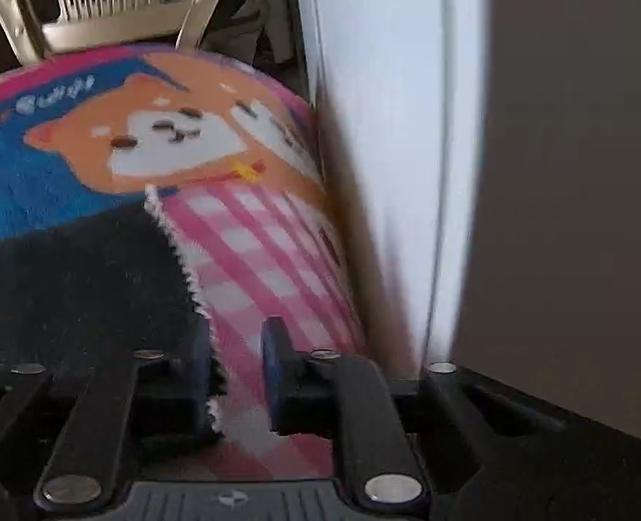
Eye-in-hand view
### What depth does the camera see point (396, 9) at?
15.4 centimeters

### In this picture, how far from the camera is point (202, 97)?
37.7 centimeters

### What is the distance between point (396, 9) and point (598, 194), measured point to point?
8.3 centimeters

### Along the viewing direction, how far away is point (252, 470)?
15.8 centimeters

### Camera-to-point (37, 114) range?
32.6 centimeters

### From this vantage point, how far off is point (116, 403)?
7.6 centimeters

